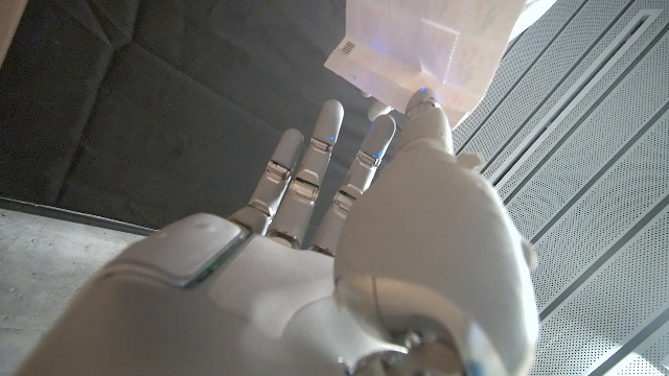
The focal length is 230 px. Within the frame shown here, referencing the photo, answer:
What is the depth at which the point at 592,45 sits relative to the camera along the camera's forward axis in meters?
1.136

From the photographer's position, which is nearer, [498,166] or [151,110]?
[151,110]

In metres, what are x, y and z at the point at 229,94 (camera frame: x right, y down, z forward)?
(-0.239, -0.206, 0.510)

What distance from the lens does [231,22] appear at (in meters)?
0.448

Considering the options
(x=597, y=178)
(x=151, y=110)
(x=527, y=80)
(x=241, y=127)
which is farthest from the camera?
(x=527, y=80)

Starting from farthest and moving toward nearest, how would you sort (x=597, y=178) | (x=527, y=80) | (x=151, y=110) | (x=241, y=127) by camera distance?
(x=527, y=80) → (x=597, y=178) → (x=241, y=127) → (x=151, y=110)

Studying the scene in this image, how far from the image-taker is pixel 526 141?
1.201 meters

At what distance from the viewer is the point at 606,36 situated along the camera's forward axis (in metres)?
1.115

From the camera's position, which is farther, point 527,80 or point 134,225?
point 527,80

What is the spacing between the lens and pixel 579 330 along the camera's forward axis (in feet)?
3.021

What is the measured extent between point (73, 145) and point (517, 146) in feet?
5.395

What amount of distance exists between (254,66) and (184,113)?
17.5cm

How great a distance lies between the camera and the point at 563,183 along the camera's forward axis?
3.529ft

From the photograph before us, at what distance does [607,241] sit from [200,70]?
1509 mm

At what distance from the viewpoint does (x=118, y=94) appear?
1.424ft

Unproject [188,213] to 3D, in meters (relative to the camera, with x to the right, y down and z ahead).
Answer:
(-0.399, 0.043, 0.619)

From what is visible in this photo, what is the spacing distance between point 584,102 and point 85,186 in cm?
185.2

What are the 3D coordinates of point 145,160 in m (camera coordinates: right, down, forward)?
(-0.424, -0.073, 0.511)

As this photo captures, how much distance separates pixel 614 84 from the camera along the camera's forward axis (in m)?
1.059

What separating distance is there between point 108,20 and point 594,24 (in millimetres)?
1885

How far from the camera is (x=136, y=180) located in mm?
523

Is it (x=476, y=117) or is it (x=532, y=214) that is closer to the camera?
(x=532, y=214)

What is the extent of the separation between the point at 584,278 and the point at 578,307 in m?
0.113
